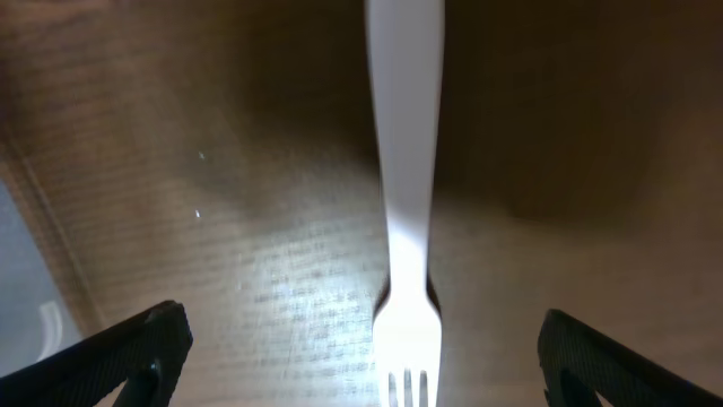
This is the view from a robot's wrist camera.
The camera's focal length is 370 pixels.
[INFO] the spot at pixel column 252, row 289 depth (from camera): 0.138 metres.
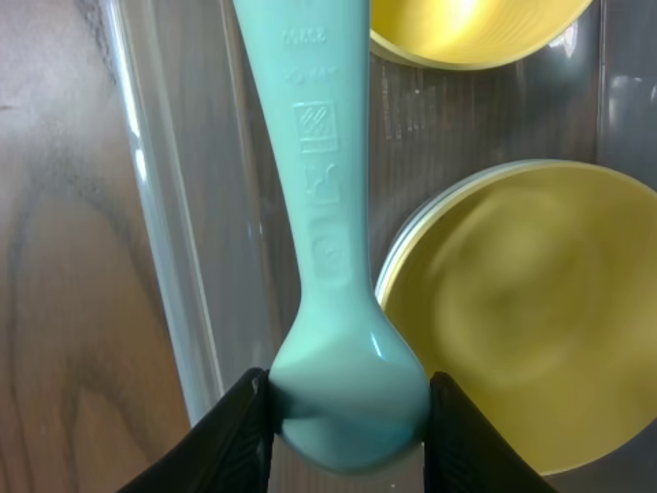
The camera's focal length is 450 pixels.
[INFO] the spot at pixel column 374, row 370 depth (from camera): 0.084 metres.
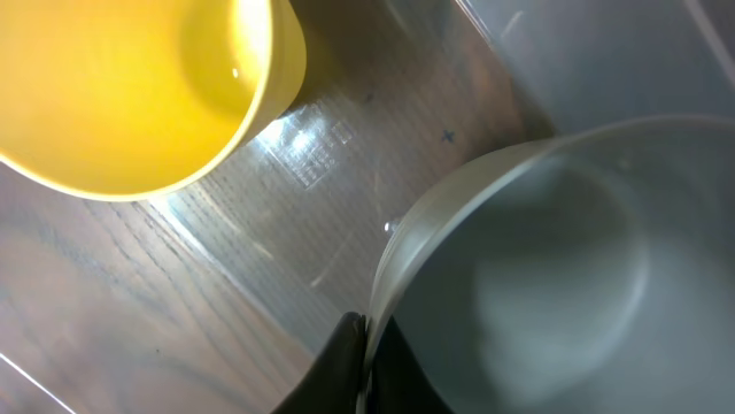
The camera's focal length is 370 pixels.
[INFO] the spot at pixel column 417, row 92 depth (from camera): 0.157 metres.
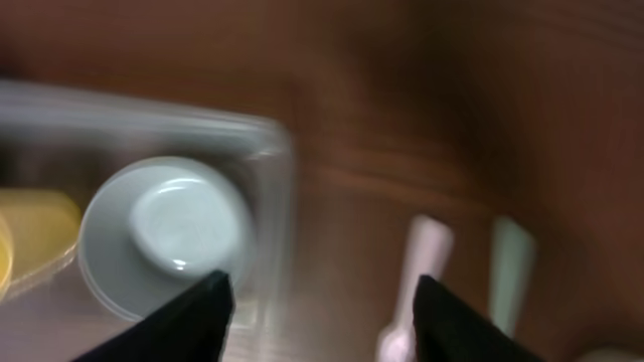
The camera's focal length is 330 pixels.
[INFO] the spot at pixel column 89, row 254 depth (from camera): 0.280 metres.
